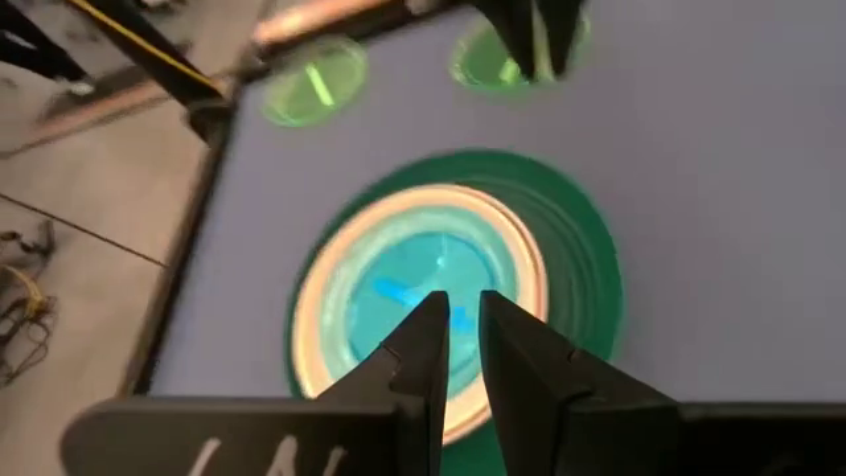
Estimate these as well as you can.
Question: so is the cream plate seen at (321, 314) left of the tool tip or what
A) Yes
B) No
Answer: A

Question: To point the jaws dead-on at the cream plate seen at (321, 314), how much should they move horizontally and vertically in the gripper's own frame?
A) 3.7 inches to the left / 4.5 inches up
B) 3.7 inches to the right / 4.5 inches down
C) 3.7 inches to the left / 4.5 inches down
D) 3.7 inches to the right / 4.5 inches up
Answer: C

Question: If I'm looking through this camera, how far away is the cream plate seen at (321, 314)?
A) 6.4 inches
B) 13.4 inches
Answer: B

